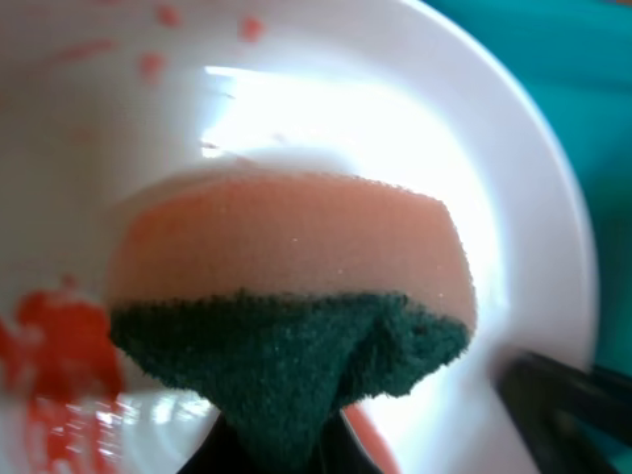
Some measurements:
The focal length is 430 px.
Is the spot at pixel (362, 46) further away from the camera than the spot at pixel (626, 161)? no
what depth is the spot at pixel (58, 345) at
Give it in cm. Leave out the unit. 8.4
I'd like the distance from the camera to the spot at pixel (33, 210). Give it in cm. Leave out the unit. 7.4
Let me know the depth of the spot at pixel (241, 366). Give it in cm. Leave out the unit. 6.5
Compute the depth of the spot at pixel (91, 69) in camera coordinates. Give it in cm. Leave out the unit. 7.2
